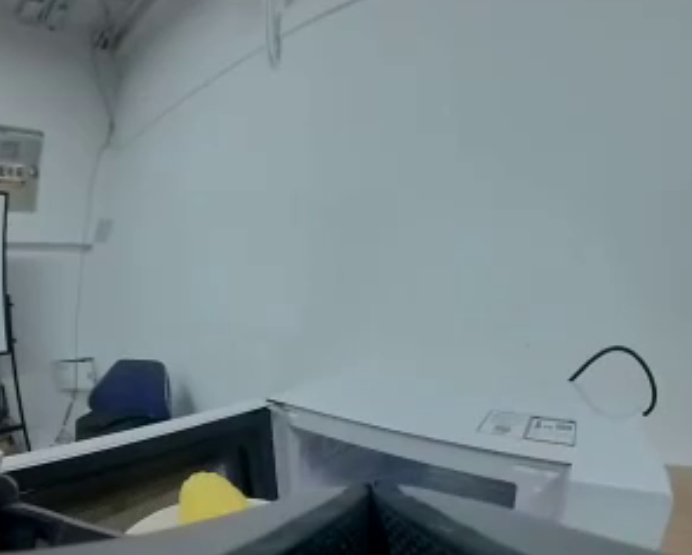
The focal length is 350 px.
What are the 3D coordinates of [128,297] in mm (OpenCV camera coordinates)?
(-1193, 96, 1807)

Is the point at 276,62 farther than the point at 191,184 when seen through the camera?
No

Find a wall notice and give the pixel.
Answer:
(5, 156)

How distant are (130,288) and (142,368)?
57.2cm

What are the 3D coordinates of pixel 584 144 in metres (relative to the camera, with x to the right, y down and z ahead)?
(0.507, -0.296, 0.649)

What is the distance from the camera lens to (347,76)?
1024mm

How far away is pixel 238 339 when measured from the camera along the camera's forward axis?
1252 mm

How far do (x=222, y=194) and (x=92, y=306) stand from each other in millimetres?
1499

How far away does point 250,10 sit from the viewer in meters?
1.339

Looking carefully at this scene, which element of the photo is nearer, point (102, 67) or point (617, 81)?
point (617, 81)

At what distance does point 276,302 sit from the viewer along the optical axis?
1146mm

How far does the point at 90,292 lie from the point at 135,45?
1.683 meters

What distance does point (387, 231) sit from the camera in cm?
92.3

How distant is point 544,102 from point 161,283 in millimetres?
1643

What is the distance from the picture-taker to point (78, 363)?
1981 millimetres

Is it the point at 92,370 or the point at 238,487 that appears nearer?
the point at 238,487

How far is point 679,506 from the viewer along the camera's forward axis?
14.56 inches

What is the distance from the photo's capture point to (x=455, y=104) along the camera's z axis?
82.4 centimetres
